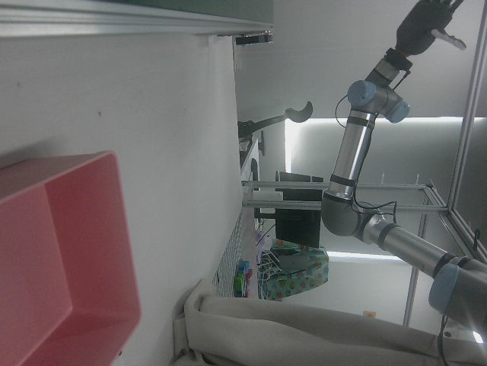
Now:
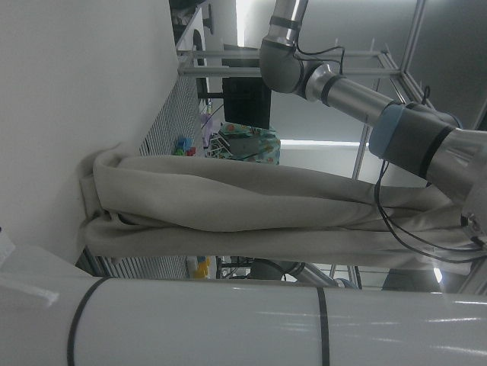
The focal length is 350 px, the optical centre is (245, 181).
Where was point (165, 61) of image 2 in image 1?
[234, 200]
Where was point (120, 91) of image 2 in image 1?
[205, 236]
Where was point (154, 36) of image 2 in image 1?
[228, 183]
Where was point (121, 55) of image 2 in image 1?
[208, 208]
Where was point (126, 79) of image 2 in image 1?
[210, 225]
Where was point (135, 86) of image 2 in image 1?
[214, 229]
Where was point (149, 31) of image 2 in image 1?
[226, 181]
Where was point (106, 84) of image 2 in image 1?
[198, 234]
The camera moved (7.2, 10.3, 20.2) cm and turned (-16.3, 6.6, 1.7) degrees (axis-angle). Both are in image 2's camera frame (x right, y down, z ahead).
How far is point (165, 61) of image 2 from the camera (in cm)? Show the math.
Same point in image 1: (234, 200)
Lens distortion: small
Without the rotation = (234, 200) rotated by (16.3, -6.6, -1.7) degrees = (191, 99)
Shift in y = 99 - 61 = 38 px
Pixels from centre = 99 - 181 = -82 px
Depth = (focal length * move down - pixels from centre * move ahead) / shift = (350 * 10.3 - (-82) * 20.2) / 38 = (3605 - (-1656.4)) / 38 = 5261.4 / 38 = 138.5 cm
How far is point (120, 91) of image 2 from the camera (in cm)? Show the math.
Same point in image 1: (205, 236)
Lens distortion: small
Without the rotation = (205, 236) rotated by (16.3, -6.6, -1.7) degrees = (164, 138)
Shift in y = 138 - 91 = 47 px
Pixels from centre = 138 - 181 = -43 px
Depth = (focal length * move down - pixels from centre * move ahead) / shift = (350 * 10.3 - (-43) * 20.2) / 47 = (3605 - (-868.6)) / 47 = 4473.6 / 47 = 95.2 cm
